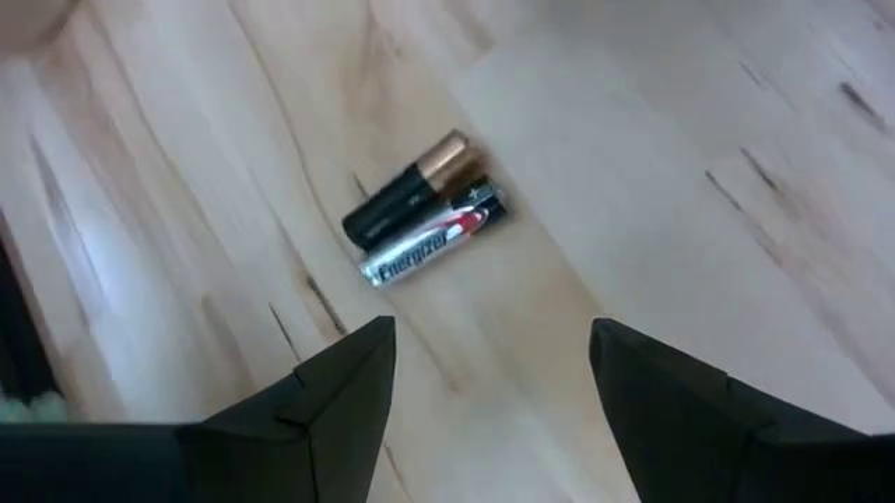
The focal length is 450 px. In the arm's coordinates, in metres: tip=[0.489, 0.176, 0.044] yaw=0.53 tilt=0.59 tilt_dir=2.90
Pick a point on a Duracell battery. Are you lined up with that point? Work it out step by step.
Duracell battery: pixel (406, 200)
Where the gripper would land: (528, 323)
Gap right in the picture ≈ -0.032 m
Gap up in the picture ≈ 0.038 m
Picture right, in the arm's axes = (cos(yaw), sin(yaw)) = (cos(0.53), sin(0.53)) = (0.863, 0.506)
Picture up, in the arm's axes = (-sin(yaw), cos(yaw)) = (-0.506, 0.863)
Move = gap right × picture right + gap up × picture up = -0.032 × (0.863, 0.506) + 0.038 × (-0.506, 0.863) = (-0.047, 0.017) m
Target = tip + move = (0.489, 0.176) + (-0.047, 0.017) = (0.442, 0.193) m
Length of the move = √((-0.047)² + 0.017²) = 0.050 m
Lined up (within 0.02 m)? 0.050 ≥ 0.02, so no
